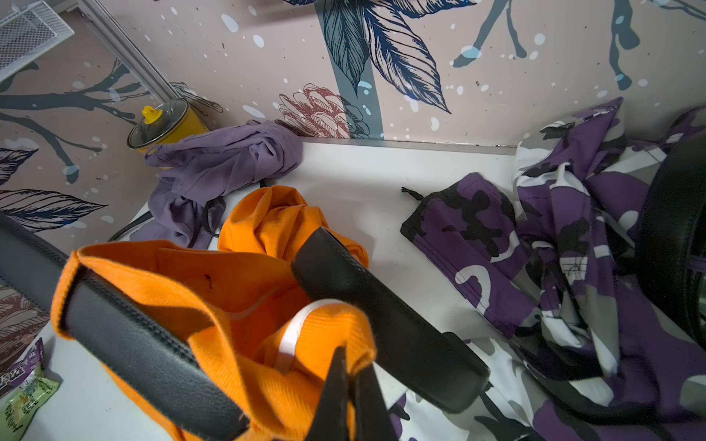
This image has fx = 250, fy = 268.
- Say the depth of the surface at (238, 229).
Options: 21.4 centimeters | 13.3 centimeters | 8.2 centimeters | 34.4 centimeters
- 34.4 centimeters
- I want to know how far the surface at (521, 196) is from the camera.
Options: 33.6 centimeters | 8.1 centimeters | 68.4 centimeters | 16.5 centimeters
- 33.6 centimeters
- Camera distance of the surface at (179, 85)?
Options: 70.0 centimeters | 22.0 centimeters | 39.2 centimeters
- 70.0 centimeters
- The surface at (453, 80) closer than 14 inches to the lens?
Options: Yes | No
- No
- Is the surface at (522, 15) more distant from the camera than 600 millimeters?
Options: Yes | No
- No
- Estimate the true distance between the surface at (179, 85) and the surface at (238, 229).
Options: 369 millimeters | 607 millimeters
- 607 millimeters
